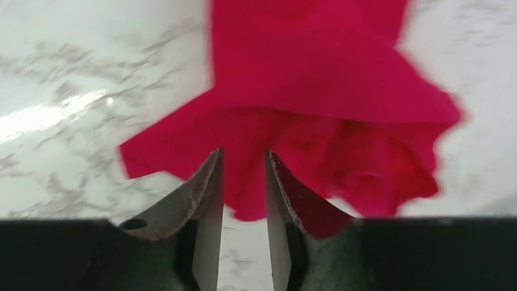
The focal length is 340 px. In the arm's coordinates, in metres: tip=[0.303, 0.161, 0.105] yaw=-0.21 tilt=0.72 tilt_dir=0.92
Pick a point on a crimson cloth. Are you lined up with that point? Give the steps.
Crimson cloth: pixel (315, 86)
Where the gripper would land, going straight down: (198, 120)
Error right in the picture ≈ 0.060 m
Error up in the picture ≈ 0.026 m
Picture right, in the arm's axes = (cos(yaw), sin(yaw)) = (cos(-0.21), sin(-0.21)) = (0.978, -0.208)
Picture up, in the arm's axes = (-sin(yaw), cos(yaw)) = (0.208, 0.978)
Move = error right × picture right + error up × picture up = 0.060 × (0.978, -0.208) + 0.026 × (0.208, 0.978) = (0.064, 0.013) m
Goal = tip + move = (0.303, 0.161) + (0.064, 0.013) = (0.367, 0.174) m
Distance to move = √(0.064² + 0.013²) = 0.065 m
Lined up (within 0.02 m)? 0.065 ≥ 0.02, so no
